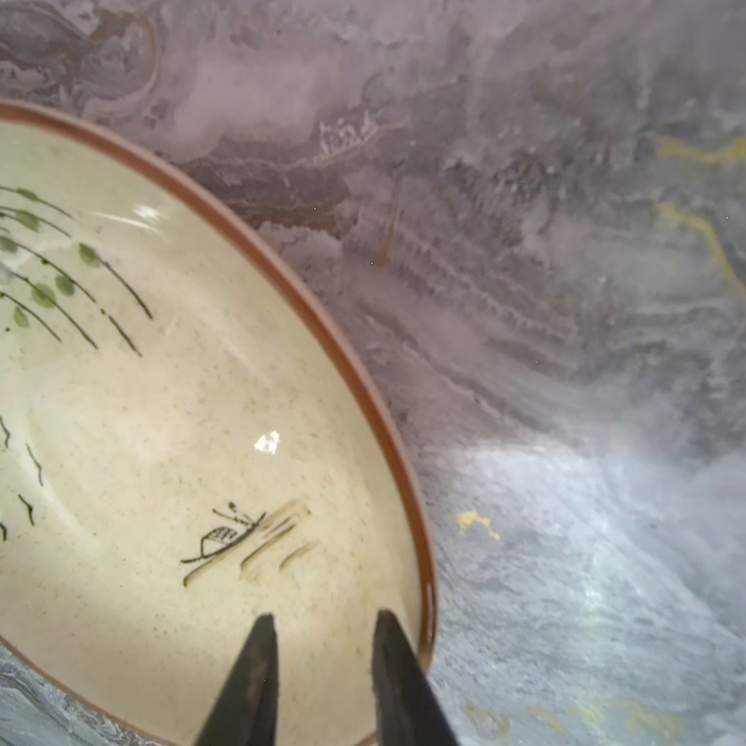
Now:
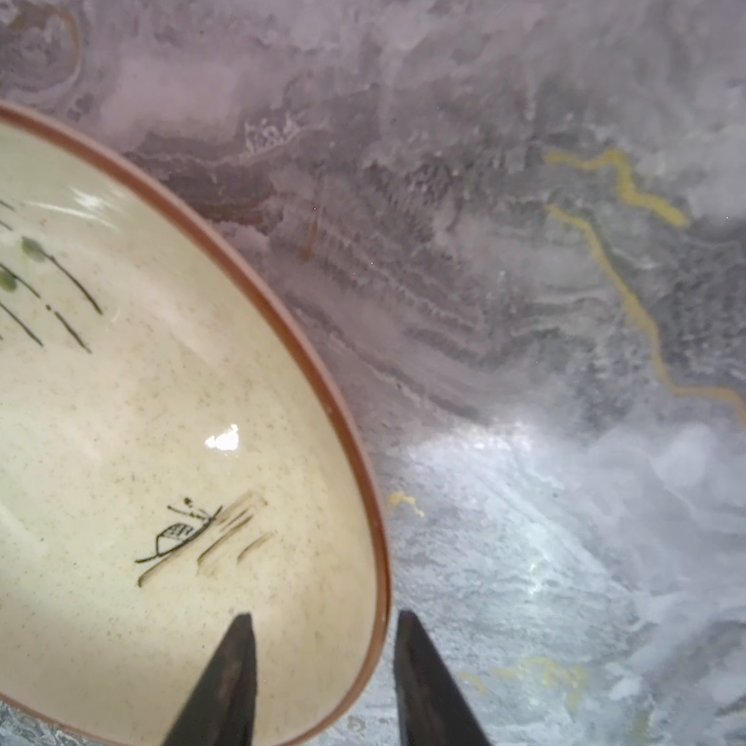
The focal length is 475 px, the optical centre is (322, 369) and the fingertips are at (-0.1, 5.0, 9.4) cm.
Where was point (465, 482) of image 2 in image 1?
[547, 506]
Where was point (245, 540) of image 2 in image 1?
[287, 548]
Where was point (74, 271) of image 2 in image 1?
[126, 277]
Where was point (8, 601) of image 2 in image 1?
[63, 591]
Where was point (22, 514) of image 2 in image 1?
[77, 509]
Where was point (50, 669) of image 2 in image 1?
[100, 659]
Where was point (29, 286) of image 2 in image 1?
[86, 291]
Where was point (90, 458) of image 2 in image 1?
[140, 458]
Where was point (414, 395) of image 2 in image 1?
[494, 410]
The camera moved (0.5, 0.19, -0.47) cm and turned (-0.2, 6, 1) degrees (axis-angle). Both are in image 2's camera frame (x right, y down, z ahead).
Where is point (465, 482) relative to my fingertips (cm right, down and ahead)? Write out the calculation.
In image 1: (547, 506)
Lens distortion: small
With the camera's turn undone = (547, 506) rotated by (0.2, -6, -1) degrees = (491, 495)
Parallax in x = 491 − 465 = 26 px
Pixels from centre = 491 − 322 = 169 px
Depth = (focal length × move right − pixels from centre × move ahead) / parallax = (475 × 0.5 − 169 × (-0.47)) / 26 = (237.5 − (-79.43)) / 26 = 316.93 / 26 = 12.2 cm
Right of the camera ≈ 3.7 cm
Down from the camera ≈ 2.7 cm
Offset = (right, down, depth) − fingertips = (3.7, 2.7, 12.2) − (-0.1, 5.0, 9.4) = (3.8, -2.3, 2.8) cm
Between the fingers? no
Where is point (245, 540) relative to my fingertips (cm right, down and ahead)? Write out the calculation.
In image 1: (287, 548)
Lens distortion: small
With the camera's turn undone = (287, 548) rotated by (0.2, -6, -1) degrees = (240, 549)
Parallax in y = 549 − 540 = 9 px, too small to triangulate
Depth ≈ 13.7 cm
Right of the camera ≈ -2.2 cm
Down from the camera ≈ 4.6 cm
Offset = (right, down, depth) − fingertips = (-2.2, 4.6, 13.7) − (-0.1, 5.0, 9.4) = (-2.1, -0.4, 4.3) cm
Between the fingers? no
